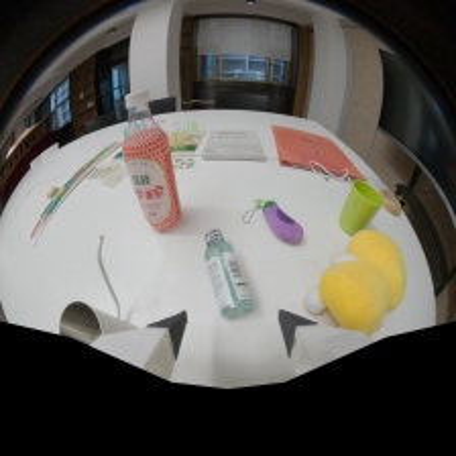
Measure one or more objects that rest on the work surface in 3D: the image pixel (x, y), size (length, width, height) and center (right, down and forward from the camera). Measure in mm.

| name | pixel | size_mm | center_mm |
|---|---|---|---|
| clear green mouthwash bottle | [235, 300] | [121, 35, 43] | [-6, 55, 218] |

